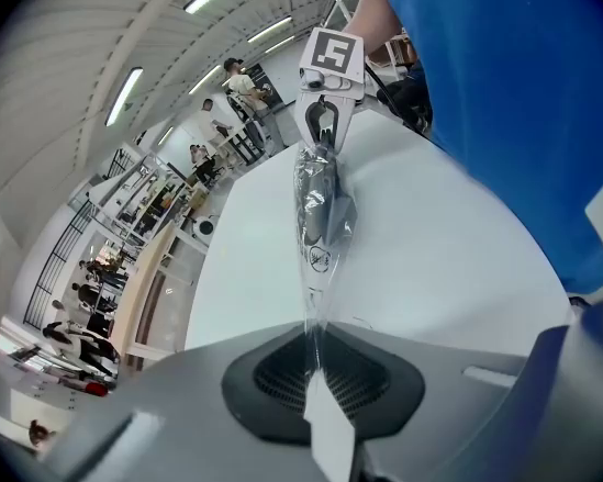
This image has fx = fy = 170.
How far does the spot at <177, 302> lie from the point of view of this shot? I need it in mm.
Around 1969 mm.
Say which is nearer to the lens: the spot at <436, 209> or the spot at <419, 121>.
Going with the spot at <436, 209>.
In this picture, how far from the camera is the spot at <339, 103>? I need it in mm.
Looks like 213 mm.
